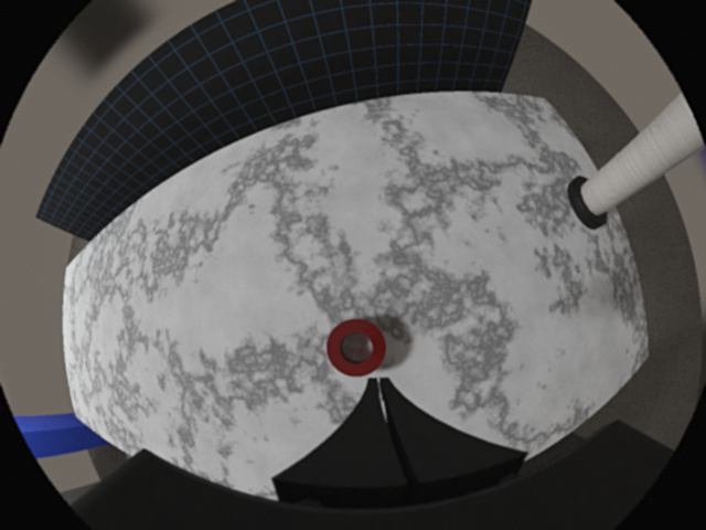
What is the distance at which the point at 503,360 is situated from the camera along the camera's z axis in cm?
20.6

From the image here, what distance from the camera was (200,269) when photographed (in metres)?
0.280

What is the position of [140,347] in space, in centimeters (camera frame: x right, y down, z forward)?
(-37.3, 14.4, 26.6)

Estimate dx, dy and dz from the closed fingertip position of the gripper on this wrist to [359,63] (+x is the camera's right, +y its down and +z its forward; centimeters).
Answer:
(0.1, -47.8, 25.8)

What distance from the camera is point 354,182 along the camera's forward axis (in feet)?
0.918

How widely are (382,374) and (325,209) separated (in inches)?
7.90

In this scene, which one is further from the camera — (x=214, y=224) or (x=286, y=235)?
(x=214, y=224)

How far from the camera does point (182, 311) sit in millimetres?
269

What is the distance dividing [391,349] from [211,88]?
57.0 centimetres

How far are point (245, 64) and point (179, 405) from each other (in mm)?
610

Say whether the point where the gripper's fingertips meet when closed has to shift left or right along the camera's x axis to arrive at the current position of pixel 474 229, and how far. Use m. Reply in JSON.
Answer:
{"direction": "right", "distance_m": 0.133}

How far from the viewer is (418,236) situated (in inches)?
9.94

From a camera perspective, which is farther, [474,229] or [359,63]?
[359,63]

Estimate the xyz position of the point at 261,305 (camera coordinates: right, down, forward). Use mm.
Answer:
(-107, 48, 256)

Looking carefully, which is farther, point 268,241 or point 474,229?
point 268,241

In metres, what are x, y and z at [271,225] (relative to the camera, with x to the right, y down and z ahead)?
(-0.103, -0.050, 0.280)

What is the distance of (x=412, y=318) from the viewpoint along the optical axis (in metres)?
0.232

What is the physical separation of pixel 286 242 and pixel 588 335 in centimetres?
43.2

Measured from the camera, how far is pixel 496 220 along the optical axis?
24.5 cm

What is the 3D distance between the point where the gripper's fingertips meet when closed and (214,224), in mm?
313

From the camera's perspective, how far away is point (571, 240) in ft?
0.732

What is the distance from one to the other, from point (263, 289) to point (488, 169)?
1.101ft

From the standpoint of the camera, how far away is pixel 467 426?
19.2 centimetres

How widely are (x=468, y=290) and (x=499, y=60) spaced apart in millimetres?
598
